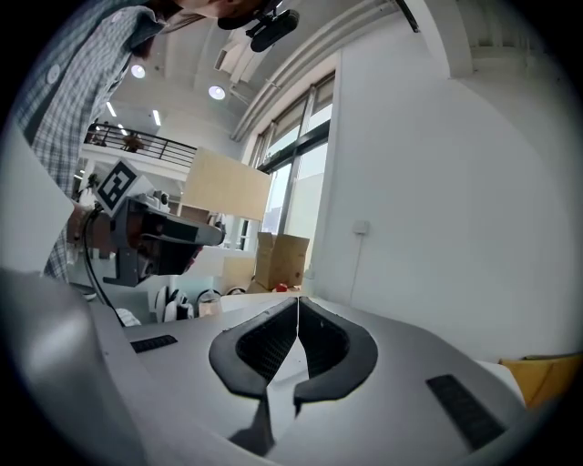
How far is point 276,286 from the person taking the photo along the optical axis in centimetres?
98.3

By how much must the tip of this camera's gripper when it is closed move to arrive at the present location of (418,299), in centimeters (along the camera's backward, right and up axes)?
(-37.4, 57.7, -27.7)

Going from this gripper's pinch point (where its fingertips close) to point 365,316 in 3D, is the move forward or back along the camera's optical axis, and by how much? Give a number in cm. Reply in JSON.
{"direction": "forward", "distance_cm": 49.6}

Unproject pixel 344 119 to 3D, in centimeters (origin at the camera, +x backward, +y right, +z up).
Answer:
(-103.2, 43.2, 102.8)

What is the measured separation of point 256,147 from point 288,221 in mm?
3719

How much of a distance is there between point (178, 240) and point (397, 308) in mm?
853

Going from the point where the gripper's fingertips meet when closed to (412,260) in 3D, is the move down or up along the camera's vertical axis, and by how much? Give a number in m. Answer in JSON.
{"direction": "down", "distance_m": 0.097}

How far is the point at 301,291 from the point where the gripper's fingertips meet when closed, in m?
0.776

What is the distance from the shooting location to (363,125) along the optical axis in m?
0.877

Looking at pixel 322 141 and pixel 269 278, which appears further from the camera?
pixel 322 141

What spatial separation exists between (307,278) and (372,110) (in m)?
1.375

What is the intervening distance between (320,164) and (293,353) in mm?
1878

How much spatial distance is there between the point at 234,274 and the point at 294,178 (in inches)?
63.04

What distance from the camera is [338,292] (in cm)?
82.9

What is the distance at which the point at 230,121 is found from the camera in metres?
4.302

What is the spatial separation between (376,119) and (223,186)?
1610mm

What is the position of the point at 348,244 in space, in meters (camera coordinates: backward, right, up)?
(-0.851, 0.324, -0.091)

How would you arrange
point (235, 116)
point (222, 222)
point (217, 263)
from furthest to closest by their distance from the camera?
point (235, 116) → point (222, 222) → point (217, 263)

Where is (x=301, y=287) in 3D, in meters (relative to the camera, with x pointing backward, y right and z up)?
(-0.814, 0.024, -0.354)

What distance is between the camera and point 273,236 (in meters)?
0.962

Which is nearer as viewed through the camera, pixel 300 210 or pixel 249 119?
pixel 300 210

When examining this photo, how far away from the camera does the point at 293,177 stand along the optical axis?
2.044 metres

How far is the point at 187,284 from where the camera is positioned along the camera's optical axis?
3.889ft

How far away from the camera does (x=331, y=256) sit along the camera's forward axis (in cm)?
93.4

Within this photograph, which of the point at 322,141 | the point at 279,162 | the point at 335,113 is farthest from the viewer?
the point at 279,162

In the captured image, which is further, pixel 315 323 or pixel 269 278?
pixel 269 278

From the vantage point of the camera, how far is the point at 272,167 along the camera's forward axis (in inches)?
105.18
